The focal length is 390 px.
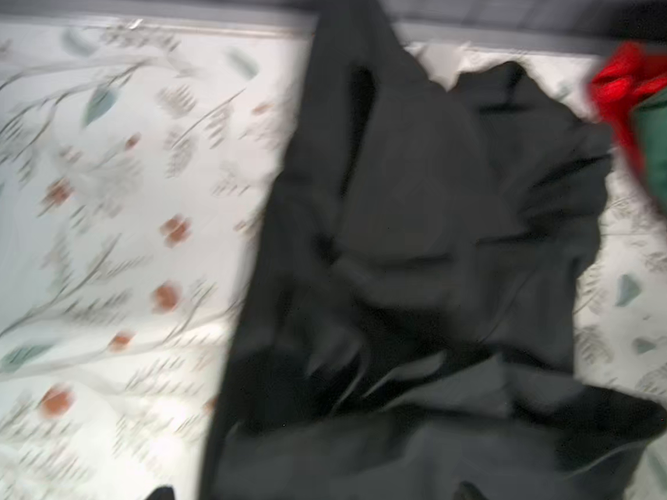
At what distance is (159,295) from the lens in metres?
0.224

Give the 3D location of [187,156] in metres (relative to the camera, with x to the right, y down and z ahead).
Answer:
(-0.096, -0.056, 0.258)

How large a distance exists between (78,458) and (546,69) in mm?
440

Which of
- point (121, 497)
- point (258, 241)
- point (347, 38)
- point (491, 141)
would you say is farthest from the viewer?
point (491, 141)

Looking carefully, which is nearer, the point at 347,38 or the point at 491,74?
the point at 347,38

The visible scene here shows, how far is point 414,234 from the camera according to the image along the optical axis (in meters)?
0.265

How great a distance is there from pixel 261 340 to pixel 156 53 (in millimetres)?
200

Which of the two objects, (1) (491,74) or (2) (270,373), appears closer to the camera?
(2) (270,373)

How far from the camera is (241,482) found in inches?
6.53

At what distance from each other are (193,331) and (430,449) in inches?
5.54

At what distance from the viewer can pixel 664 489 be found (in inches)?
10.30

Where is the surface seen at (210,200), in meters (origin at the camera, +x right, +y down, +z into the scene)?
(-0.080, -0.029, 0.252)

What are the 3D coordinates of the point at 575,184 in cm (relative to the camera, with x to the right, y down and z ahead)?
(17.3, -4.3, 29.8)

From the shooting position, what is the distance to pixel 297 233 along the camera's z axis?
246 mm

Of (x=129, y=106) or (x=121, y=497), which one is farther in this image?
(x=129, y=106)

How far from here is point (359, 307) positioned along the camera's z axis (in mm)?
244

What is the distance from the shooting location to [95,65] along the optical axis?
0.262 m

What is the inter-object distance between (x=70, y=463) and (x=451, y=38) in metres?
0.412

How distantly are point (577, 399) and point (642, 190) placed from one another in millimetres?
210

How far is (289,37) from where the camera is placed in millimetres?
311

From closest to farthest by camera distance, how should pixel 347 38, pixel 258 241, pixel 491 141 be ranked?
1. pixel 258 241
2. pixel 347 38
3. pixel 491 141

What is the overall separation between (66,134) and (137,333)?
0.418 feet

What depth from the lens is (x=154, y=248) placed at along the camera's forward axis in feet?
0.761
